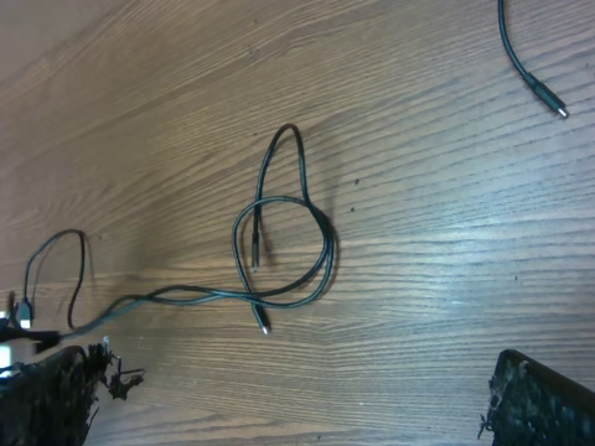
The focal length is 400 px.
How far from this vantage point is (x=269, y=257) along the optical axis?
0.408 metres

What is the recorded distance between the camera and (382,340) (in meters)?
0.344

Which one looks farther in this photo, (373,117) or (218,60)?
(218,60)

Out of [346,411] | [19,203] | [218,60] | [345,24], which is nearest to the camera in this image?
[346,411]

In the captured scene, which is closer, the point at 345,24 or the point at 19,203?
the point at 345,24

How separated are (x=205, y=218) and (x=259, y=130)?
117 millimetres

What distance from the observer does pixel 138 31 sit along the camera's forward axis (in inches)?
21.32

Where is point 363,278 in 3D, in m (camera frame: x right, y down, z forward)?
(0.059, 0.049, 0.356)

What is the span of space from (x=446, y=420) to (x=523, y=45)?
0.971 feet

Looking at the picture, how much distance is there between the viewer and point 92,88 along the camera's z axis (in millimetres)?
587

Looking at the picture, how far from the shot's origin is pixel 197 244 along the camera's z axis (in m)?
0.459

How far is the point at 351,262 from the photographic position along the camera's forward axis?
36.2 cm

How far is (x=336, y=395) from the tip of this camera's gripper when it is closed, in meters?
0.294

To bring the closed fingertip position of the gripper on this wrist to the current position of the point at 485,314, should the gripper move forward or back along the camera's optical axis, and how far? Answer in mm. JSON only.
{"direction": "forward", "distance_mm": 209}

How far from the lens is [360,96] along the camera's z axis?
0.369m

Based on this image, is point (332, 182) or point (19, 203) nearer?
point (332, 182)

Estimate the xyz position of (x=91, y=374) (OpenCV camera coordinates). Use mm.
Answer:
(-47, 35, 92)

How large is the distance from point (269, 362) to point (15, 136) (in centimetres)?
62.4

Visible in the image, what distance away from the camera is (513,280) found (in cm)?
29.6

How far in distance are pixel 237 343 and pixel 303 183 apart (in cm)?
18.0

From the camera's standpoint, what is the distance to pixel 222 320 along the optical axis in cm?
43.3

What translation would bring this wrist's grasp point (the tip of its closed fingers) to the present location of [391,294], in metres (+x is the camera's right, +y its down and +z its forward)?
(0.079, 0.026, 0.247)

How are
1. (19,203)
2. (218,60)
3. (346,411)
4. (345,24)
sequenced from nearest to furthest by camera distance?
(346,411) → (345,24) → (218,60) → (19,203)

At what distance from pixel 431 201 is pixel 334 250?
0.098m

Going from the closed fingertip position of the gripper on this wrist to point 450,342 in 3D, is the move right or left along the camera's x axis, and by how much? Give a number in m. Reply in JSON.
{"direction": "right", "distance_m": 0.120}

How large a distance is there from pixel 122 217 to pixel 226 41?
0.261m

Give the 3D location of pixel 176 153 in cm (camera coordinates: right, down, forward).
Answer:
(-14.6, -8.5, 48.7)
